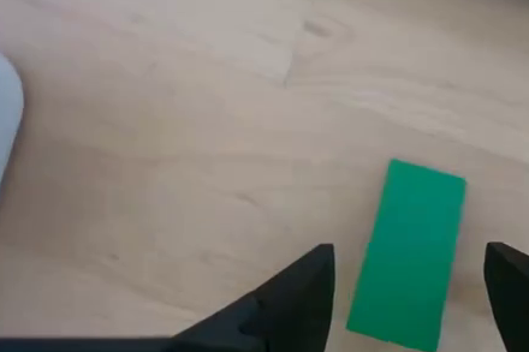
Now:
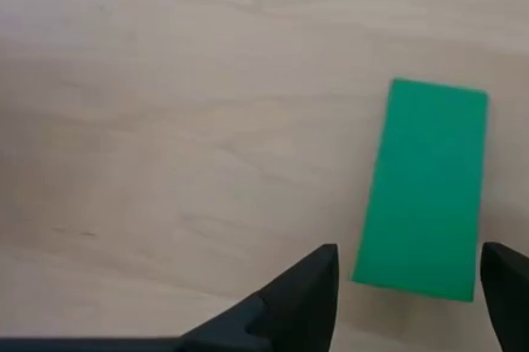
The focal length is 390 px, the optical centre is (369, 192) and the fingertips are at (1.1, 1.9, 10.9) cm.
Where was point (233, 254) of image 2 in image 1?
[237, 287]
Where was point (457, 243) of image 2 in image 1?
[430, 302]
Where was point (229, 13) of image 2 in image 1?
[259, 84]
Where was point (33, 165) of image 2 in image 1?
[65, 188]
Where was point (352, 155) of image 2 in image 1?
[349, 217]
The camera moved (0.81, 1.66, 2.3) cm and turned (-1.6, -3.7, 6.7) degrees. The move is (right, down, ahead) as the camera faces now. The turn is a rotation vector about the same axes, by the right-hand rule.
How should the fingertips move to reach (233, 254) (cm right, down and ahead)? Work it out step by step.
Same point in image 1: (237, 287)
Lens distortion: small
Without the rotation = (237, 287) rotated by (1.6, 3.7, -6.7) degrees = (276, 287)
Disparity in x = 276 - 233 = 43 px
Pixels from centre = 276 - 369 = -93 px
Depth = (focal length × move right - pixels from centre × move ahead) / disparity = (390 × 0.81 - (-93) × 2.3) / 43 = (315.9 - (-213.9)) / 43 = 529.8 / 43 = 12.3 cm
Right of the camera = (x - centre x) × depth / focal length = (233 - 369) × 12.3 / 390 = -4.3 cm
Down from the camera = (y - centre y) × depth / focal length = (254 - 192) × 12.3 / 390 = 2.0 cm
Offset = (right, down, depth) - fingertips = (-4.3, 2.0, 12.3) - (1.1, 1.9, 10.9) = (-5.4, 0.1, 1.4) cm
Between the fingers? no
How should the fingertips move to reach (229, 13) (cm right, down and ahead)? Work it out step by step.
Same point in image 1: (259, 84)
Lens distortion: small
Without the rotation = (259, 84) rotated by (1.6, 3.7, -6.7) degrees = (273, 86)
Disparity in y = 86 - 13 = 73 px
Pixels from centre = 86 - 192 = -106 px
Depth = (focal length × move down - pixels from centre × move ahead) / disparity = (390 × 1.66 - (-106) × 2.3) / 73 = (647.4 - (-243.8)) / 73 = 891.2 / 73 = 12.2 cm
Right of the camera = (x - centre x) × depth / focal length = (229 - 369) × 12.2 / 390 = -4.4 cm
Down from the camera = (y - centre y) × depth / focal length = (13 - 192) × 12.2 / 390 = -5.6 cm
Offset = (right, down, depth) - fingertips = (-4.4, -5.6, 12.2) - (1.1, 1.9, 10.9) = (-5.5, -7.5, 1.3) cm
Between the fingers? no
